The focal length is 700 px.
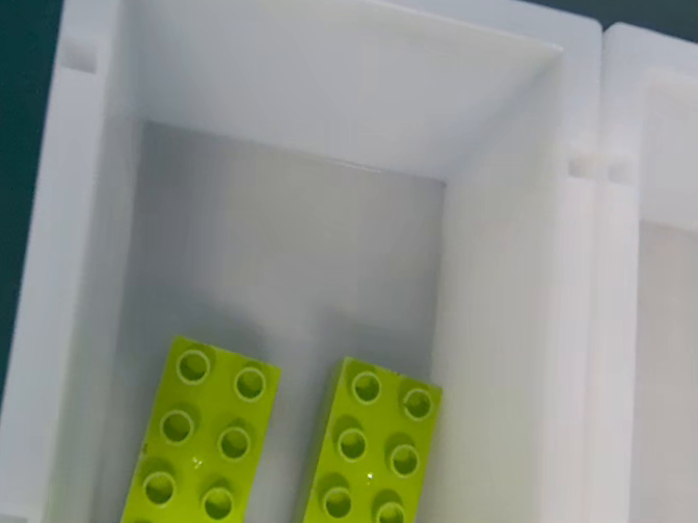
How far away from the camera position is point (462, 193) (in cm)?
21.9

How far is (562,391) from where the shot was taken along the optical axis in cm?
15.4

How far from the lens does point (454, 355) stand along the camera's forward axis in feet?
0.664

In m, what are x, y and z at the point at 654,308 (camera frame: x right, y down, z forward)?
(0.110, 0.018, 0.251)

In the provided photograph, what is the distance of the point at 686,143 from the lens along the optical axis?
0.678 feet

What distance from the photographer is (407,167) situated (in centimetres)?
23.6

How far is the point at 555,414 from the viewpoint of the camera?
6.00 inches

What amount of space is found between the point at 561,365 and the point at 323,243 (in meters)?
0.094

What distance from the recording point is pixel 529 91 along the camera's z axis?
7.34 inches

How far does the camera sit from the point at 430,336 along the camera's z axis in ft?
0.741

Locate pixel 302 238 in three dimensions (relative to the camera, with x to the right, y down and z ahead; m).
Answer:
(-0.015, -0.005, 0.225)

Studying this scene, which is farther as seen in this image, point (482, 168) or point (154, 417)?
point (482, 168)

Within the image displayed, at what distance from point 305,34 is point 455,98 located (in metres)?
0.045

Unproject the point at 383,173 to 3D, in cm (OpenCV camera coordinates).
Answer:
(1.1, -2.5, 23.7)

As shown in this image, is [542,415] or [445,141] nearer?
[542,415]

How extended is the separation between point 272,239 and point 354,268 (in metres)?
0.028

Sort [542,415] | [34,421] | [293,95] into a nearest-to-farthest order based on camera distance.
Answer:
[34,421] < [542,415] < [293,95]

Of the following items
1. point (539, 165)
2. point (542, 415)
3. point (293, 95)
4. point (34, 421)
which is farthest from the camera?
point (293, 95)

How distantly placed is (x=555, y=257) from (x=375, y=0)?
0.068 meters

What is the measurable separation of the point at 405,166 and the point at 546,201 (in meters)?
0.073

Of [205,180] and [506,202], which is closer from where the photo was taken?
[506,202]

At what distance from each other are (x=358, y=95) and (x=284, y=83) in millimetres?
21

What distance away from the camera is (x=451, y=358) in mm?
204
